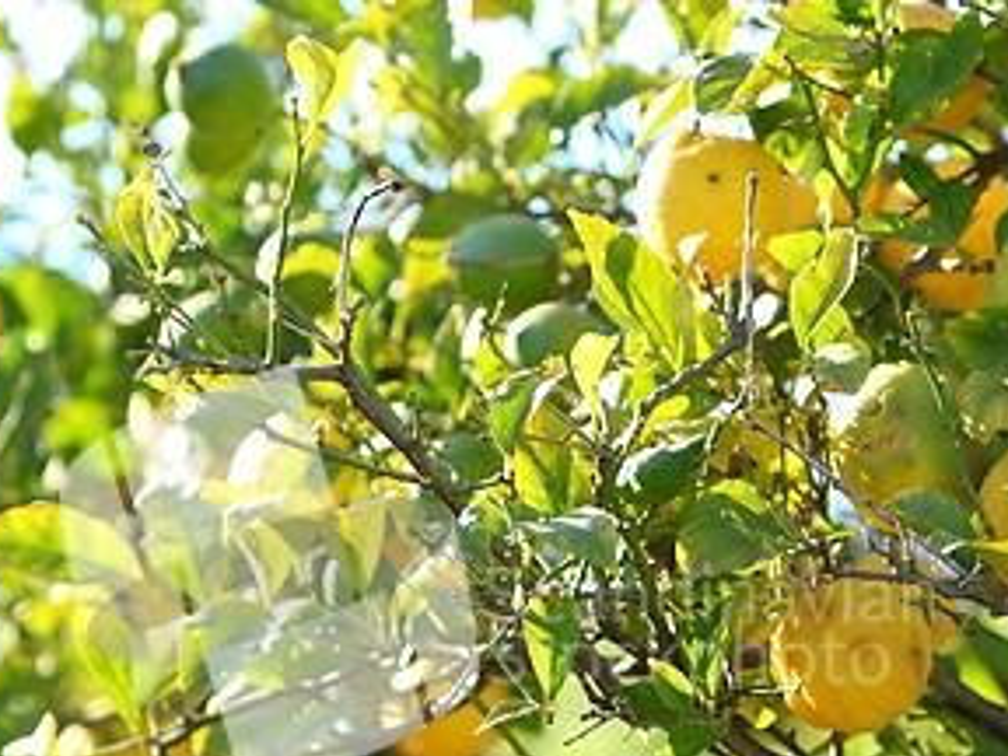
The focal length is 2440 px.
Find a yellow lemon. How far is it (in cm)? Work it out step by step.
Position in the image: (719, 204)
Edges: (638, 187), (813, 222)
Apparent size = sqrt((813 - 638)**2 + (222 - 187)**2) = 178 px
Actual size ~ 7.0 cm
Distance from the camera = focal length * actual size / apparent size = 2440 * 7.0 / 178 = 96.0 cm
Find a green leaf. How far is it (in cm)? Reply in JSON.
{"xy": [50, 544], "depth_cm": 101.6}
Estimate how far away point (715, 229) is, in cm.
95.7
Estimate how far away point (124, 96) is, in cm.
127.9
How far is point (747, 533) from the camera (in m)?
0.855
